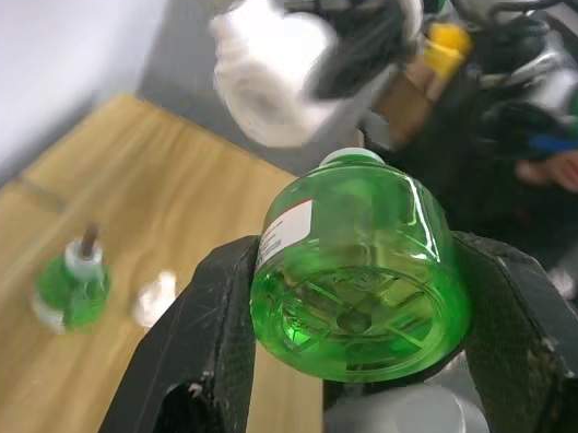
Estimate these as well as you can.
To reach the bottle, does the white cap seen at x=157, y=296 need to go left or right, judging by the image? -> Right
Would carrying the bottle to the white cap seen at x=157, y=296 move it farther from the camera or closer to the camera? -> Farther
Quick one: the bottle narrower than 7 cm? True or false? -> True
